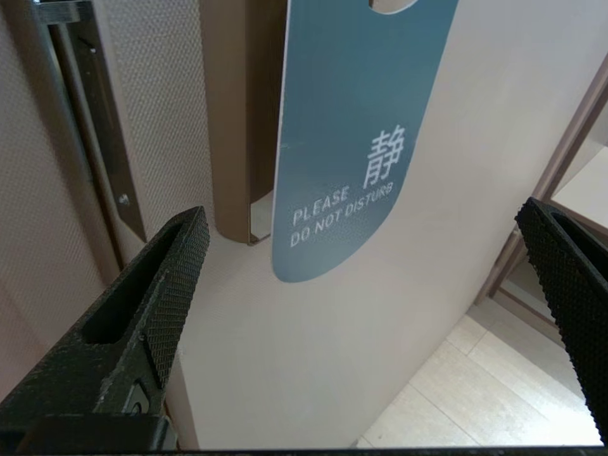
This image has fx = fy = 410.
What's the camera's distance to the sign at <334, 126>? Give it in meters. 0.153
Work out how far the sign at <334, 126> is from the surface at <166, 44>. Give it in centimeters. 6.4
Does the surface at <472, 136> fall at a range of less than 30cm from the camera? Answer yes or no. No.
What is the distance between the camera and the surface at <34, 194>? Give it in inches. 6.7
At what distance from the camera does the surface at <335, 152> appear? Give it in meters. 0.160
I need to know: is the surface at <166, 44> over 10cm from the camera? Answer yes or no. Yes.
